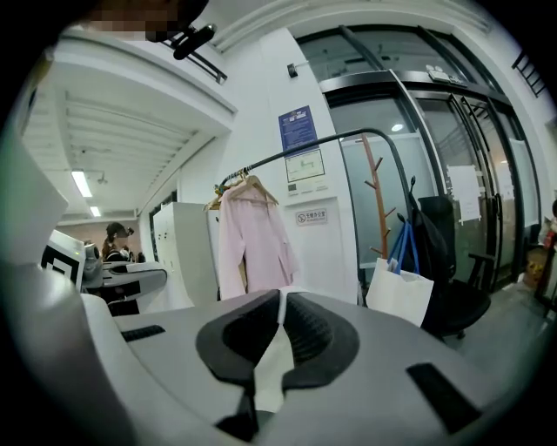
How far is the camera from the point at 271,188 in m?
1.110

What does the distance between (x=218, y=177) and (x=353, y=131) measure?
143.1cm

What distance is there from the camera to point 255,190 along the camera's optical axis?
0.755 m

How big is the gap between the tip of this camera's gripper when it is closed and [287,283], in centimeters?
81.4

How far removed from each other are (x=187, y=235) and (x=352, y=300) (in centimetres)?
170.0

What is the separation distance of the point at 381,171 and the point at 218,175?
175.6 centimetres

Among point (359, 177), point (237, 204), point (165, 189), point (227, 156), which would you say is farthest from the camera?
point (165, 189)

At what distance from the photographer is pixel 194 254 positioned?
1300 millimetres

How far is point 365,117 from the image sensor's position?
1.053m

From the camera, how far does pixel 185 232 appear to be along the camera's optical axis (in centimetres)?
124.3

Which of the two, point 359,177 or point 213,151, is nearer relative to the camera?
point 359,177

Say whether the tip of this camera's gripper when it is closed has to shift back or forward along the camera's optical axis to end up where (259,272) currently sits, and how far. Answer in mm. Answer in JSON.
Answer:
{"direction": "forward", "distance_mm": 525}

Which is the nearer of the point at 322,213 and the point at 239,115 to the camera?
the point at 322,213

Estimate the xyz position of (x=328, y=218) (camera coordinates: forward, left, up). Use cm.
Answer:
(95.6, -35.1, 5.1)

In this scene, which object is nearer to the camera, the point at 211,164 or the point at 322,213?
the point at 322,213

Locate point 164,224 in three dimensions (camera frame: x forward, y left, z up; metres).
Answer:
(1.265, 1.406, 0.008)

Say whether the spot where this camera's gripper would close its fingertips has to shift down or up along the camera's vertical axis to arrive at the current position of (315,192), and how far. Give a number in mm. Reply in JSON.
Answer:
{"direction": "up", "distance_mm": 293}

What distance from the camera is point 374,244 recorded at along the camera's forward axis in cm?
109.8

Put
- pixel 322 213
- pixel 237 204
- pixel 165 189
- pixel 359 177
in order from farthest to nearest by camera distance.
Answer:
1. pixel 165 189
2. pixel 359 177
3. pixel 322 213
4. pixel 237 204

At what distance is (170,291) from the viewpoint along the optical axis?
1382 mm

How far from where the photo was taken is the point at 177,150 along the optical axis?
1.689 m

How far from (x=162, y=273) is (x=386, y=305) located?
2.277m

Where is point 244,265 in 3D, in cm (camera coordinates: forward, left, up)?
(56.2, 16.4, -18.0)

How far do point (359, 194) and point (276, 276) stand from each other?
1039 mm

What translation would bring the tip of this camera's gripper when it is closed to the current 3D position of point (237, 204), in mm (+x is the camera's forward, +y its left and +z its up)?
(481, 200, 149)

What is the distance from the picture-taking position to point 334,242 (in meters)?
0.940

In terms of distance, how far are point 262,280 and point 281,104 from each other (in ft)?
4.948
